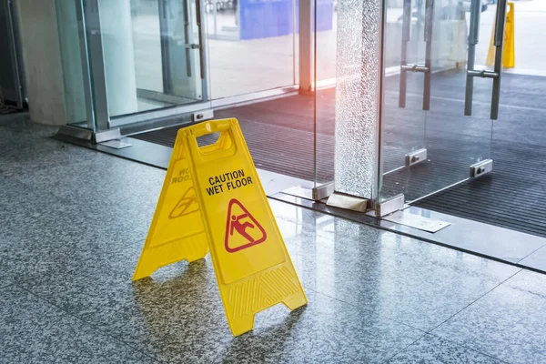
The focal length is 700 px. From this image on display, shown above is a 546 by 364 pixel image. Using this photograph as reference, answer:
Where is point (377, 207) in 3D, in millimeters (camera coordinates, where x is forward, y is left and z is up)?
(4020, -600, -144)

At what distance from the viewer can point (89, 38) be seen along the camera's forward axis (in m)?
5.66

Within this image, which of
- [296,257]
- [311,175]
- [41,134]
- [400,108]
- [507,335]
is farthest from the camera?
[41,134]

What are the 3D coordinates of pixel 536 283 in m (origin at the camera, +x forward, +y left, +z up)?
(3.16, -1.19, -0.46)

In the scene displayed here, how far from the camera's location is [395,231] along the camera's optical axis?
380 centimetres

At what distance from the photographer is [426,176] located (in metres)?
4.52

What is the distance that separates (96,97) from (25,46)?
42.8 inches

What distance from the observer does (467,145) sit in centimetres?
476

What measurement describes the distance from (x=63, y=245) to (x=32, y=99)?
328 centimetres

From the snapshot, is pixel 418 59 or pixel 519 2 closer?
pixel 418 59

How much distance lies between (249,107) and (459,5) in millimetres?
3361

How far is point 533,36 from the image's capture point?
7113 mm

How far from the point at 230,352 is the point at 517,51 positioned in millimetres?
5786

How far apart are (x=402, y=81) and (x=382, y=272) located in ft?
4.38

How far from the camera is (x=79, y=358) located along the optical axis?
8.56 feet

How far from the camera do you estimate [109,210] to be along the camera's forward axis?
424 centimetres

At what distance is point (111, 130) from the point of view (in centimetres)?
594

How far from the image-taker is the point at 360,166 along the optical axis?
4.09 metres

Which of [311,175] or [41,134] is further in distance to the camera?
[41,134]

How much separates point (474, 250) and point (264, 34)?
4751 millimetres

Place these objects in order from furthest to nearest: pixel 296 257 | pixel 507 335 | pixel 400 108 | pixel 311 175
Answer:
pixel 311 175 > pixel 400 108 > pixel 296 257 > pixel 507 335

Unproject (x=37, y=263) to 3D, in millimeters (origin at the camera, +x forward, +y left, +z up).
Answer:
(3486, 1176, -407)

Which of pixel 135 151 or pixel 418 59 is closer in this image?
pixel 418 59
